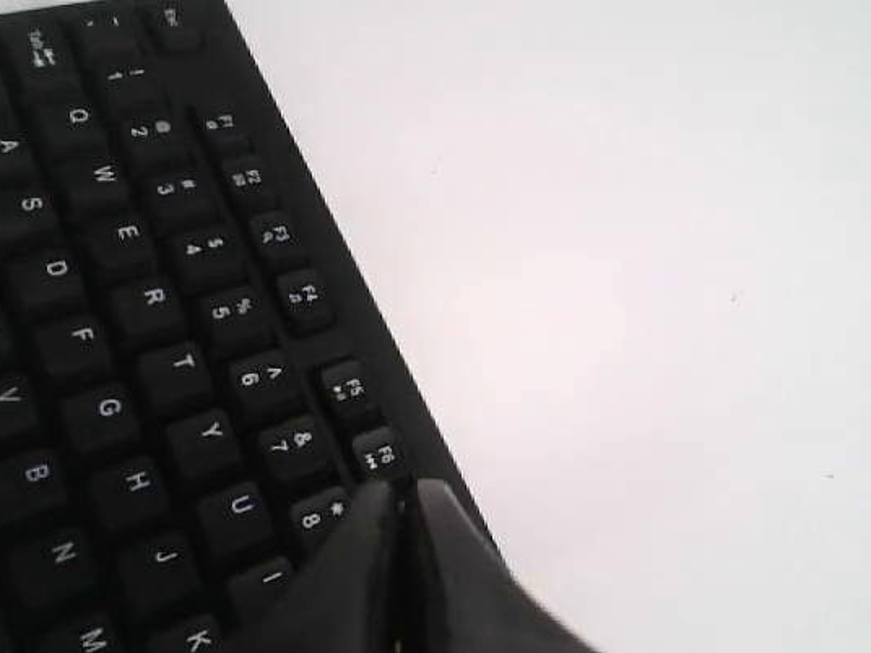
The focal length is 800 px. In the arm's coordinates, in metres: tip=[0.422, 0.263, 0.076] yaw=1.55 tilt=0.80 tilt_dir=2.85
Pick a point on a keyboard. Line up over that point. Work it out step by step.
Keyboard: at (140, 385)
Spot straight below the gripper: (289, 628)
Gap right in the picture ≈ -0.043 m
Gap up in the picture ≈ 0.052 m
Picture right, in the arm's axes = (cos(yaw), sin(yaw)) = (cos(1.55), sin(1.55)) = (0.021, 1.000)
Picture up, in the arm's axes = (-sin(yaw), cos(yaw)) = (-1.000, 0.021)
Move = gap right × picture right + gap up × picture up = -0.043 × (0.021, 1.000) + 0.052 × (-1.000, 0.021) = (-0.053, -0.042) m
Goal = tip + move = (0.422, 0.263) + (-0.053, -0.042) = (0.369, 0.221) m
Distance to move = √((-0.053)² + (-0.042)²) = 0.068 m
Lined up before moving (within 0.02 m)? 0.068 ≥ 0.02, so no
